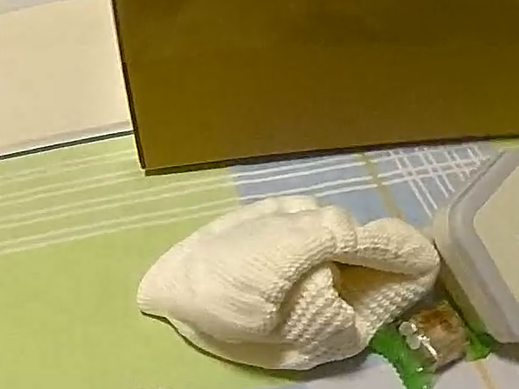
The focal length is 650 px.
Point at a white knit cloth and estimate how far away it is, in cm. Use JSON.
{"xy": [284, 281], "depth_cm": 21.3}
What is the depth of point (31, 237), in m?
0.29
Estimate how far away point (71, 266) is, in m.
0.28
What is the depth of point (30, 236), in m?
0.29
